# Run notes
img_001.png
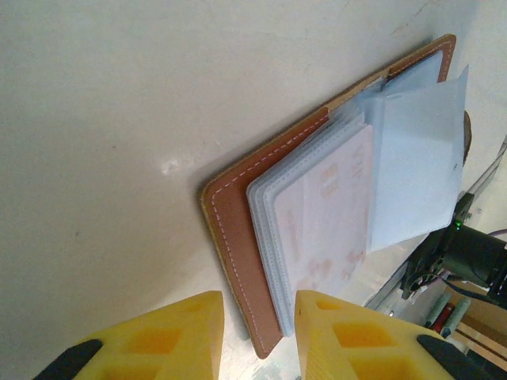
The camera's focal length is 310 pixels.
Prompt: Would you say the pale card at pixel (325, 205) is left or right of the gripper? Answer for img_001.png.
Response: Right

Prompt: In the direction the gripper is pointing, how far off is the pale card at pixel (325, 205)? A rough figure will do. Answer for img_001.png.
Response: 4cm

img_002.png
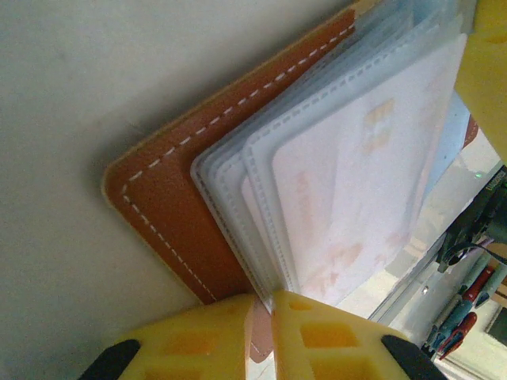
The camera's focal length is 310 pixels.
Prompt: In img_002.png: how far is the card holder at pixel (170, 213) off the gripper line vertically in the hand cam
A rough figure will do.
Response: Up 4cm

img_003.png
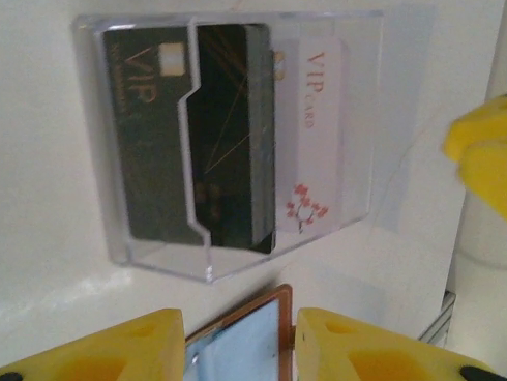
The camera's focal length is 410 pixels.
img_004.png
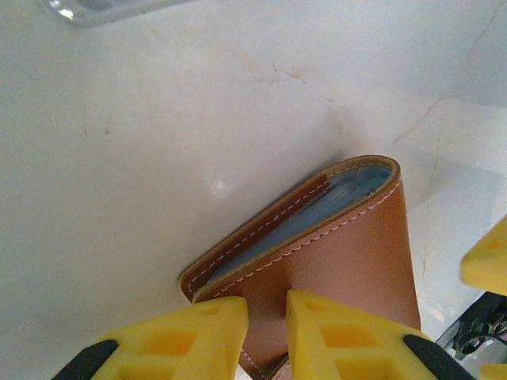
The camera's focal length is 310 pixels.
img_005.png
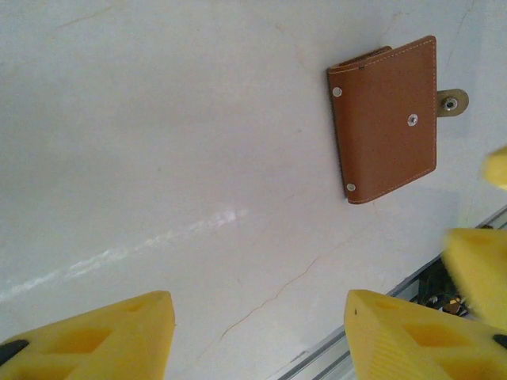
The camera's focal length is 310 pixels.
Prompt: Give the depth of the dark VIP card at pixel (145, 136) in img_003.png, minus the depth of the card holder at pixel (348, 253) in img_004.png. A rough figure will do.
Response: 6cm

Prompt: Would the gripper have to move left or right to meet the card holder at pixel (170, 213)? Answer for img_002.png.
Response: Left

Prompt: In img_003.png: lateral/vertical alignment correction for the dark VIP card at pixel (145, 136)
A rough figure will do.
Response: Left 4cm; up 2cm

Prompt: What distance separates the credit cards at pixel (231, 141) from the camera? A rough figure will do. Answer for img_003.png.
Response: 15cm

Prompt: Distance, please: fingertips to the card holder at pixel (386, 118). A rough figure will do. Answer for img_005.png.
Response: 18cm

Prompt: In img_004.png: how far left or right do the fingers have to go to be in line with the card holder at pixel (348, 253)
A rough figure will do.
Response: Right 3cm

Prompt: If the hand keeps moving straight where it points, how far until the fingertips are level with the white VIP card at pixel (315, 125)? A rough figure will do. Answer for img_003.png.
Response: 9cm

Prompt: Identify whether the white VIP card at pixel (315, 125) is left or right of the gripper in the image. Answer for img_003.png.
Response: Right

